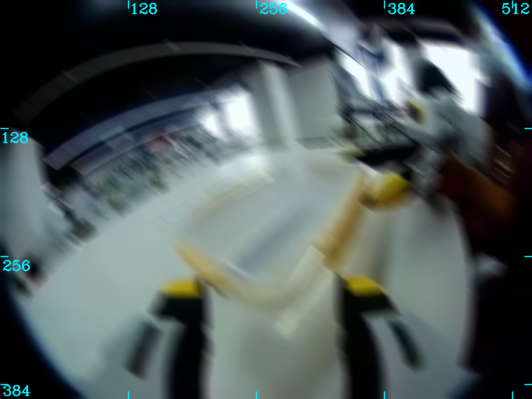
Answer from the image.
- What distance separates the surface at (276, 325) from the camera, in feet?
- 0.4 feet
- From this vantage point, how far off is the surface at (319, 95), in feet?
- 14.2 feet
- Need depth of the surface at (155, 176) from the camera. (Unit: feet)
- 7.4 feet
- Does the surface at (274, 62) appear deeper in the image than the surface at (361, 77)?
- yes
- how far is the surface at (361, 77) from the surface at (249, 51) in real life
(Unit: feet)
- 9.2 feet
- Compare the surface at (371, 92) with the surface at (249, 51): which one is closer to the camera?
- the surface at (249, 51)
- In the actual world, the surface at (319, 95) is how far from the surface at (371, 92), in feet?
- 5.1 feet
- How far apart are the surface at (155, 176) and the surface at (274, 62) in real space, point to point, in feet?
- 14.1 feet
